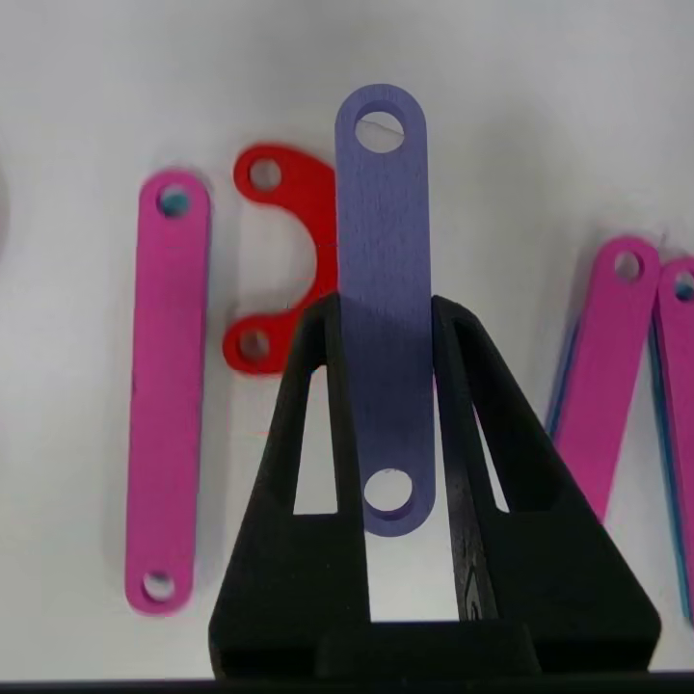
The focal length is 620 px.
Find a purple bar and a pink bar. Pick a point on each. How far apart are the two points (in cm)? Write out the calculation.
Purple bar: pixel (382, 222), depth ≈ 11.9 cm
Pink bar: pixel (167, 385), depth ≈ 18.0 cm
Gap in the image plane ≈ 6.8 cm
Depth gap = 18.0 − 11.9 = 6.1 cm
Straight-line distance = √(gap in the image plane² + depth gap²) = √(6.8² + 6.1²) = 9.1 cm
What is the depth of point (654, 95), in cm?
19.5
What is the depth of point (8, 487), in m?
0.19
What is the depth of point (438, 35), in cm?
18.9
